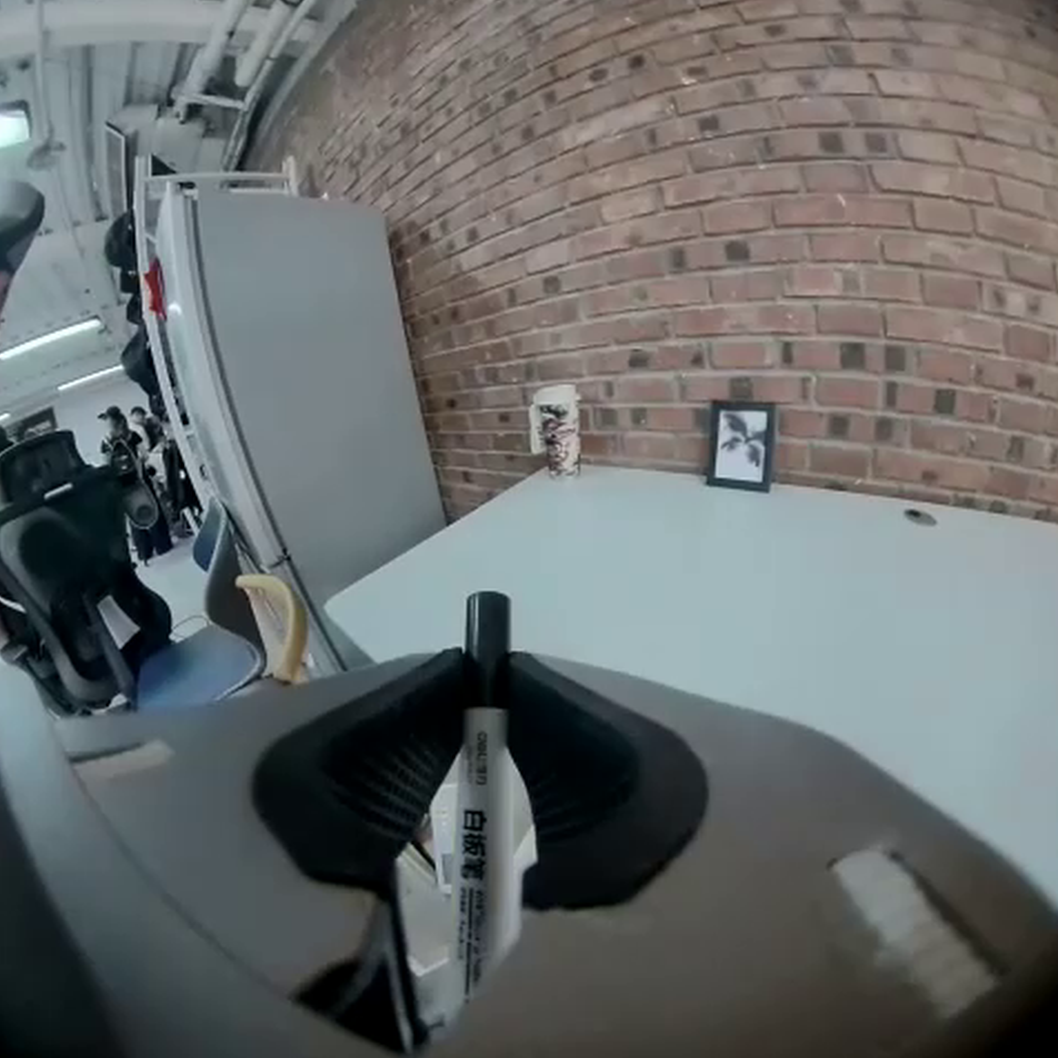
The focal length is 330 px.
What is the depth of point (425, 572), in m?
0.449
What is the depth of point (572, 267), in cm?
57.4
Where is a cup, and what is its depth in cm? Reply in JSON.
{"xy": [554, 405], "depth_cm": 60.1}
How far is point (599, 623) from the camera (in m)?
0.312
